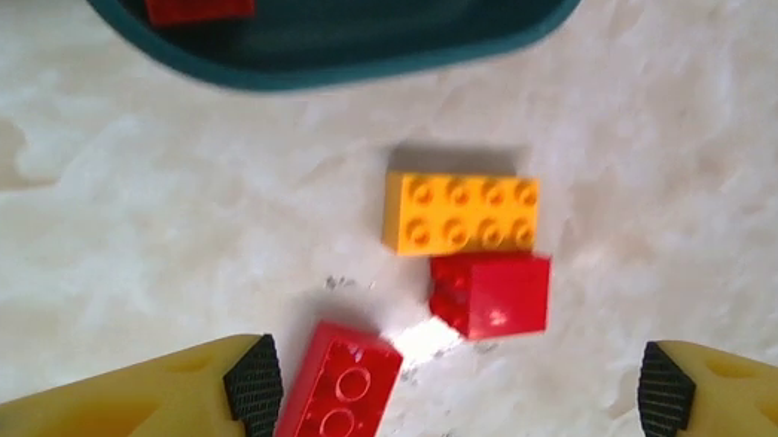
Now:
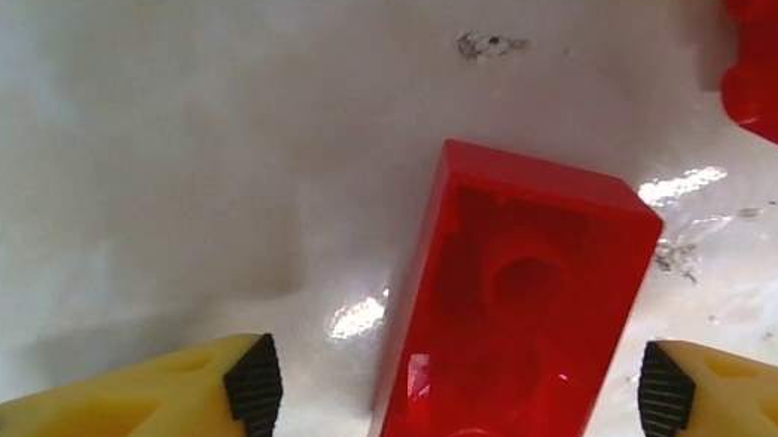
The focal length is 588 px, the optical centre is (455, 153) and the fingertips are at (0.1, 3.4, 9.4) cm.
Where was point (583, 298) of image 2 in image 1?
[373, 388]
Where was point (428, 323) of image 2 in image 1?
[313, 399]
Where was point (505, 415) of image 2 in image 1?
out of view
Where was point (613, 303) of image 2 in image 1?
[383, 394]
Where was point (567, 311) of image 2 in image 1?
[366, 394]
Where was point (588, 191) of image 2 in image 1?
[377, 345]
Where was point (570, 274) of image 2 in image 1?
[368, 378]
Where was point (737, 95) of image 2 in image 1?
[433, 306]
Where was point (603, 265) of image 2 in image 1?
[381, 374]
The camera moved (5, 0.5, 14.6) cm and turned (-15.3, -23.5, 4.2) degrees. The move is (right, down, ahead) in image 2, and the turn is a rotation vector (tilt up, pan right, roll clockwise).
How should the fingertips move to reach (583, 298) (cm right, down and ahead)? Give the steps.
In image 1: (373, 388)
Lens distortion: too large to triangulate
Estimated depth ~ 8.7 cm
Right of the camera = (x - centre x) * depth / focal length = (583 - 455) * 8.7 / 588 = 1.9 cm
Down from the camera = (y - centre y) * depth / focal length = (298 - 153) * 8.7 / 588 = 2.1 cm
Offset = (right, down, depth) - fingertips = (1.9, 2.1, 8.7) - (0.1, 3.4, 9.4) = (1.8, -1.3, -0.7) cm
Is that point where the fingertips would close? maybe
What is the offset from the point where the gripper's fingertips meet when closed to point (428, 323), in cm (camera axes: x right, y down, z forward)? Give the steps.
In image 1: (313, 399)
Lens distortion: small
With the camera's turn undone = (313, 399) rotated by (15.3, 23.5, -4.2) degrees = (572, 227)
Parallax in x = 572 - 428 = 144 px
Pixels from centre = 572 - 455 = 117 px
Depth = (focal length * move right - pixels from centre * move ahead) / parallax = (588 * 5 - 117 * 14.6) / 144 = (2940 - 1708.2) / 144 = 1231.8 / 144 = 8.6 cm
Right of the camera = (x - centre x) * depth / focal length = (428 - 455) * 8.6 / 588 = -0.4 cm
Down from the camera = (y - centre y) * depth / focal length = (323 - 153) * 8.6 / 588 = 2.5 cm
Offset = (right, down, depth) - fingertips = (-0.4, 2.5, 8.6) - (0.1, 3.4, 9.4) = (-0.5, -0.9, -0.8) cm
Is that point where the fingertips would close? maybe
